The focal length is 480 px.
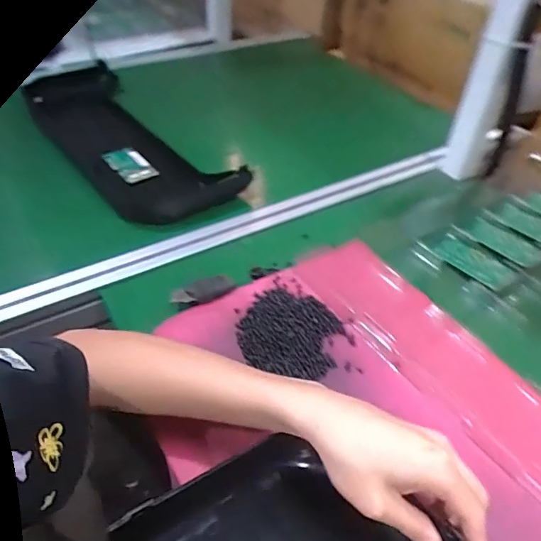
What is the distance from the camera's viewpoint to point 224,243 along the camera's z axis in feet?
2.09

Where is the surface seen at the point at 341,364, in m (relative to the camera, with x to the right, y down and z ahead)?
(0.072, 0.095, 0.490)

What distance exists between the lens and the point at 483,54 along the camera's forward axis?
62.6cm

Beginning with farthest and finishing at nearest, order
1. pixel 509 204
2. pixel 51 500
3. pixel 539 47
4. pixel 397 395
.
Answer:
pixel 539 47, pixel 509 204, pixel 397 395, pixel 51 500

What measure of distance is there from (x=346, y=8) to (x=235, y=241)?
908mm

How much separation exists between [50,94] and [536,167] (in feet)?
3.25

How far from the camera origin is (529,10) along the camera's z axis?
0.58 metres

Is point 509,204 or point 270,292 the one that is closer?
point 270,292

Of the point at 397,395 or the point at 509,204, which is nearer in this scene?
the point at 397,395

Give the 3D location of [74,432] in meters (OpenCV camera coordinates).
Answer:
(-0.160, 0.132, 0.394)

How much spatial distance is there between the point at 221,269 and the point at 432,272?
27.0cm

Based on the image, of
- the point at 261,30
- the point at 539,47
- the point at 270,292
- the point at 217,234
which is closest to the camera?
the point at 270,292

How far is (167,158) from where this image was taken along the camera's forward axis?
72.7 cm

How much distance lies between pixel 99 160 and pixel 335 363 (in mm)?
514

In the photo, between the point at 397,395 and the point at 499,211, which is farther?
the point at 499,211

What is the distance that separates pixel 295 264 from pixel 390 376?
188mm

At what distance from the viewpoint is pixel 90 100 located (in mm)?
930

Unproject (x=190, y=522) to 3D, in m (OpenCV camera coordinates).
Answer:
(-0.053, 0.168, 0.322)

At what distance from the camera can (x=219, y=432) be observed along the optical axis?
16.99 inches

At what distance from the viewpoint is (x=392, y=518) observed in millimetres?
321

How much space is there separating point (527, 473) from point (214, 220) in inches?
18.21

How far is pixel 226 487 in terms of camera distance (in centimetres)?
33.7

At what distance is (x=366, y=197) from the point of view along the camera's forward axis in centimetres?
72.1
